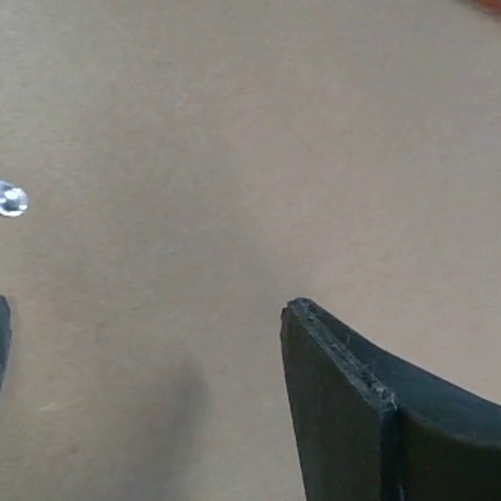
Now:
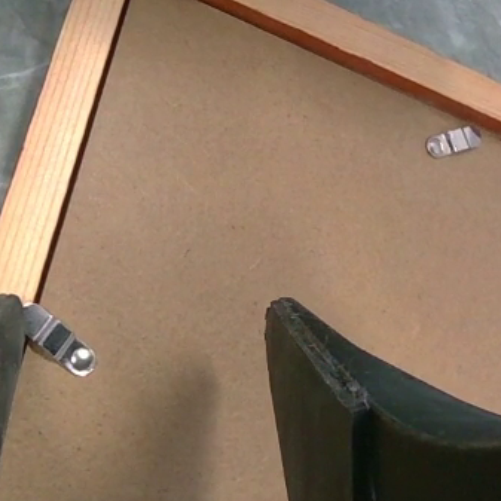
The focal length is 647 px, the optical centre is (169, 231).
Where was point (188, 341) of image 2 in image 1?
[119, 180]
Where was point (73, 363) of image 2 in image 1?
[1, 204]
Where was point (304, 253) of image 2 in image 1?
[232, 91]
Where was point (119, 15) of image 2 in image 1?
out of view
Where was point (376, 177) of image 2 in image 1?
[302, 14]
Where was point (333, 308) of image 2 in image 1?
[262, 146]
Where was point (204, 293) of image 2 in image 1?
[133, 132]
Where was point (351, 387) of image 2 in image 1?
on the gripper
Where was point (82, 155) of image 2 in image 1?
out of view
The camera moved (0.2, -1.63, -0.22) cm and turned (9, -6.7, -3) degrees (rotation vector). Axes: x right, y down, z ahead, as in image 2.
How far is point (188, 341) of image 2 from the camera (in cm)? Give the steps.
In image 1: (119, 180)
Lens distortion: small
With the camera's turn undone = (119, 180) rotated by (-9, 6.7, 3) degrees = (195, 281)
Disparity in y = 281 − 341 = -60 px
Pixels from centre = 281 − 231 = 50 px
Depth = (focal length × move down − pixels from centre × move ahead) / disparity = (647 × (-1.63) − 50 × (-0.22)) / (-60) = (-1054.61 − (-11)) / (-60) = -1043.61 / (-60) = 17.4 cm
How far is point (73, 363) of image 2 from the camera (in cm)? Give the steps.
In image 1: (1, 204)
Lens distortion: small
With the camera's turn undone = (1, 204) rotated by (-9, 6.7, 3) degrees = (78, 299)
Disparity in y = 299 − 363 = -64 px
Pixels from centre = 299 − 231 = 68 px
Depth = (focal length × move down − pixels from centre × move ahead) / disparity = (647 × (-1.63) − 68 × (-0.22)) / (-64) = (-1054.61 − (-14.96)) / (-64) = -1039.65 / (-64) = 16.2 cm
